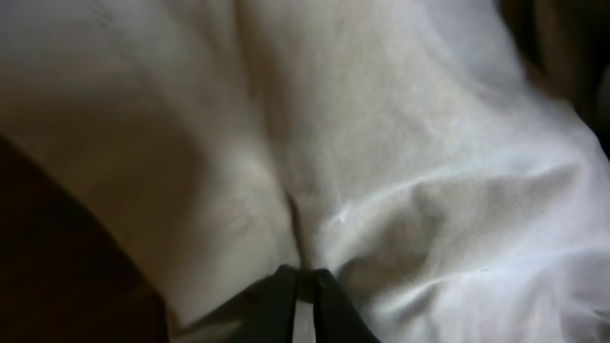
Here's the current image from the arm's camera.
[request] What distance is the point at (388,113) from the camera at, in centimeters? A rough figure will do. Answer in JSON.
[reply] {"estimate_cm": 10}
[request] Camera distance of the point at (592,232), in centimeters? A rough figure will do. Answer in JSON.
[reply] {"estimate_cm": 14}
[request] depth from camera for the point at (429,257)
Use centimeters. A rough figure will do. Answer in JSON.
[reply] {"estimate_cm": 11}
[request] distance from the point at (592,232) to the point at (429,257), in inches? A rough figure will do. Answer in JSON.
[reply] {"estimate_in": 4}
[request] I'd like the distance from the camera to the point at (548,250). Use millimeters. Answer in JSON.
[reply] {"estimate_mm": 137}
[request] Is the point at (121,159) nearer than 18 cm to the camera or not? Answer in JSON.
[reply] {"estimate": true}
